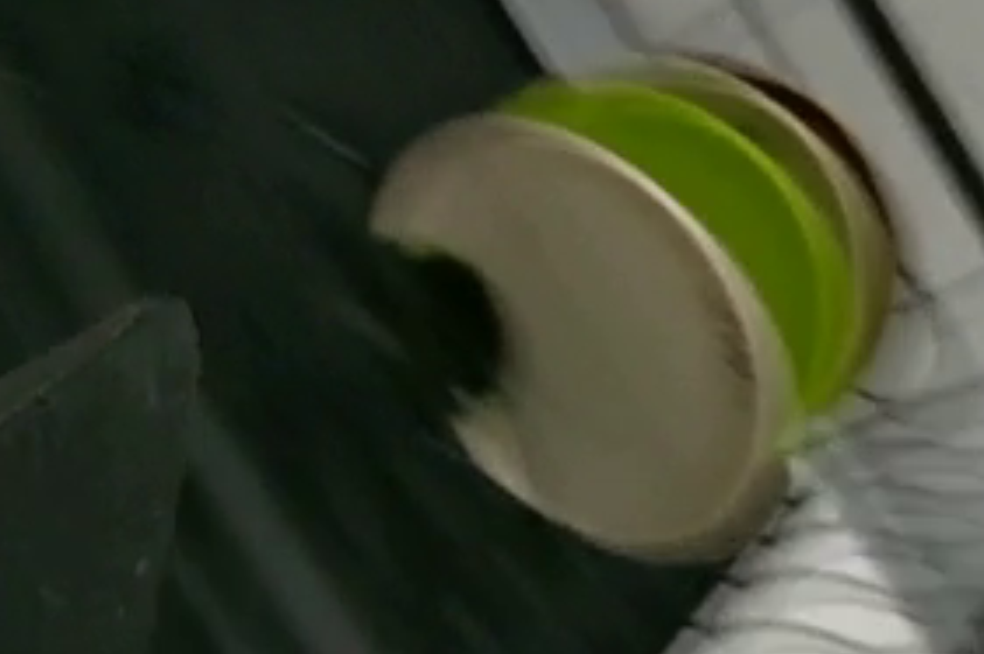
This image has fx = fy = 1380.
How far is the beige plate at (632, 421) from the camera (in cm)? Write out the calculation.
Actual size: about 16.9 cm
Opposite edges: (401, 158), (763, 519)
Size in pixels = sqrt((763 - 401)^2 + (519 - 158)^2) = 511 px
Distance = focal length * actual size / size in pixels = 1380 * 16.9 / 511 = 45.6 cm
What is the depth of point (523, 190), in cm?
44.0
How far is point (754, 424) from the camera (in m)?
0.419
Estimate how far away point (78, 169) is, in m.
0.440
